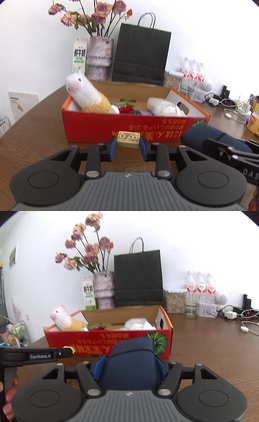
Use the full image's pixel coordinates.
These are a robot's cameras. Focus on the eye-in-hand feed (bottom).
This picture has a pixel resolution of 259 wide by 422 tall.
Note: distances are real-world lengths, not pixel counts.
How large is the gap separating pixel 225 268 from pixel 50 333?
35.11 inches

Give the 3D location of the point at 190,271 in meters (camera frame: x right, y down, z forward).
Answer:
(0.326, -0.304, 0.541)

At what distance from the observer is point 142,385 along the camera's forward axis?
93 mm

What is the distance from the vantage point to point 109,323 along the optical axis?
19.07 inches

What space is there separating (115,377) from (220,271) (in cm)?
77.9

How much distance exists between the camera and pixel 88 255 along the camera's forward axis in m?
0.495

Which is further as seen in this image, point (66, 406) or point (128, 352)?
point (128, 352)

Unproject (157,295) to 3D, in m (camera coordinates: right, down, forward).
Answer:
(0.135, -0.163, 0.569)

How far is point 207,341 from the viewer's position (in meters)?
0.299

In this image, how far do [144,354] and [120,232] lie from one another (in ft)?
2.564

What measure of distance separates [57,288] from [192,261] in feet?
3.422

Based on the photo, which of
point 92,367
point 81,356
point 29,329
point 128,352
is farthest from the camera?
point 29,329

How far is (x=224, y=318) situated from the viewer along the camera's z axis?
0.462m

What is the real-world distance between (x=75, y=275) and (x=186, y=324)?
2.712 feet

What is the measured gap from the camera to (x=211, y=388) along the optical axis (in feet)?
0.165

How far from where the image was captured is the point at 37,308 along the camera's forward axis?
104.6cm

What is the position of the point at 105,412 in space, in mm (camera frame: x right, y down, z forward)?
(-10, 36, 42)

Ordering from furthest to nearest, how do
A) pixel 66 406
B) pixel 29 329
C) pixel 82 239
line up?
pixel 29 329
pixel 82 239
pixel 66 406

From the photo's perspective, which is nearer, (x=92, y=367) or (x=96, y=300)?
(x=92, y=367)

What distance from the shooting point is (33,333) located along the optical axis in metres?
1.238

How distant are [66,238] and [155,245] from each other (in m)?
0.729

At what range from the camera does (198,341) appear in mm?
306
